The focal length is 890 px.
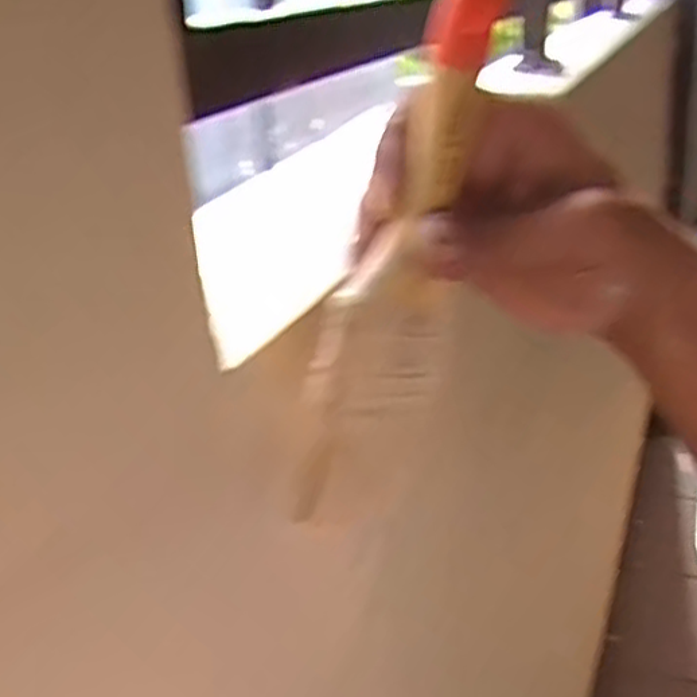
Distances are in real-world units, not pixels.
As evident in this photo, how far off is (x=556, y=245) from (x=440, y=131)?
0.191 ft

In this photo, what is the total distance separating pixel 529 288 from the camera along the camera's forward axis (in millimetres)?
344

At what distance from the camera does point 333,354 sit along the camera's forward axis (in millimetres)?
301

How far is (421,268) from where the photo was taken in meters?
0.307

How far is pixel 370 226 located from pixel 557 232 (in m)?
0.066

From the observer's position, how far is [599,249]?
12.36 inches

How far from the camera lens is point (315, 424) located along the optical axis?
30.4cm

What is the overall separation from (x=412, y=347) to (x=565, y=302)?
0.219 ft

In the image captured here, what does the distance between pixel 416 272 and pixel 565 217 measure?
57 mm

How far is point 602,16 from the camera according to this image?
1.740 metres

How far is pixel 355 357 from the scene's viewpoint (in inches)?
11.79

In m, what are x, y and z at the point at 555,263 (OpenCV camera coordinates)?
(0.076, -0.031, 0.324)

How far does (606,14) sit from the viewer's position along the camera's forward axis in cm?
172.0

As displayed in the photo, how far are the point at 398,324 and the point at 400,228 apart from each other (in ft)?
0.111

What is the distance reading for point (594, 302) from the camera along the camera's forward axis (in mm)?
337

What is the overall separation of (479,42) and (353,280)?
9.1 cm

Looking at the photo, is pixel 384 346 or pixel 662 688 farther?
pixel 662 688

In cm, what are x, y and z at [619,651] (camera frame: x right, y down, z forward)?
(62.7, 70.0, 202.2)

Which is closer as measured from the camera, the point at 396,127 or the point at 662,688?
the point at 396,127

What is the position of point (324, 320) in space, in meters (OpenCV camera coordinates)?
(-0.008, -0.009, 0.300)
